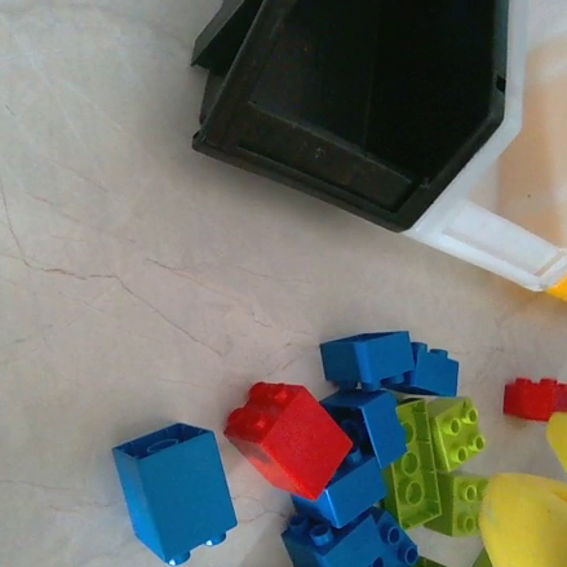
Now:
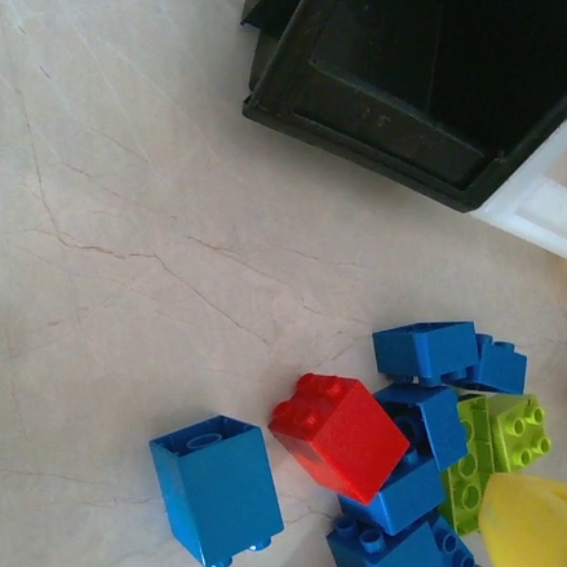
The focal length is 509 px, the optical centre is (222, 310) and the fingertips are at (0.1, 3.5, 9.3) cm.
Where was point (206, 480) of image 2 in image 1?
[164, 480]
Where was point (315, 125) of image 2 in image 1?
[257, 157]
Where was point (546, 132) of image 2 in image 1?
[463, 162]
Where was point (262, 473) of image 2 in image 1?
[216, 473]
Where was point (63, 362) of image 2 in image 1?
[30, 376]
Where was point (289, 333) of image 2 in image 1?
[242, 346]
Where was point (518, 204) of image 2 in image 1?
[445, 224]
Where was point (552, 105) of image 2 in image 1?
[466, 139]
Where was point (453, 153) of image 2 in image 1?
[384, 180]
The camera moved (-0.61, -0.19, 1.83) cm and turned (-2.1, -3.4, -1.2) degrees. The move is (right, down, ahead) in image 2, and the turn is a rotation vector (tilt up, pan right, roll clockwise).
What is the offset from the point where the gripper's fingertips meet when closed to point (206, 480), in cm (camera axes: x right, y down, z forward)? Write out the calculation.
Match in image 1: (164, 480)
Lens distortion: small
Corrected for the turn = (164, 480) rotated by (2.1, 3.4, 1.2) degrees = (192, 458)
Parallax in y = 458 - 480 = -22 px
Pixels from centre = 458 - 310 = 148 px
Depth = (focal length * move down - pixels from centre * move ahead) / parallax = (509 * (-0.19) - 148 * 1.83) / (-22) = (-96.71 - 270.84) / (-22) = -367.55 / (-22) = 16.7 cm
Right of the camera = (x - centre x) * depth / focal length = (206 - 222) * 16.7 / 509 = -0.5 cm
Down from the camera = (y - centre y) * depth / focal length = (480 - 310) * 16.7 / 509 = 5.6 cm
Offset = (right, down, depth) - fingertips = (-0.5, 5.6, 16.7) - (0.1, 3.5, 9.3) = (-0.6, 2.1, 7.4) cm
Between the fingers? no
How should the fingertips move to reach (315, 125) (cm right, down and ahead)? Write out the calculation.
Match in image 1: (257, 157)
Lens distortion: small
Corrected for the turn = (257, 157) rotated by (2.1, 3.4, 1.2) degrees = (292, 137)
Parallax in x = 292 - 315 = -23 px
Pixels from centre = 292 - 222 = 70 px
Depth = (focal length * move right - pixels from centre * move ahead) / parallax = (509 * (-0.61) - 70 * 1.83) / (-23) = (-310.49 - 128.1) / (-23) = -438.59 / (-23) = 19.1 cm
Right of the camera = (x - centre x) * depth / focal length = (315 - 222) * 19.1 / 509 = 3.5 cm
Down from the camera = (y - centre y) * depth / focal length = (125 - 310) * 19.1 / 509 = -6.9 cm
Offset = (right, down, depth) - fingertips = (3.5, -6.9, 19.1) - (0.1, 3.5, 9.3) = (3.4, -10.4, 9.8) cm
Between the fingers? no
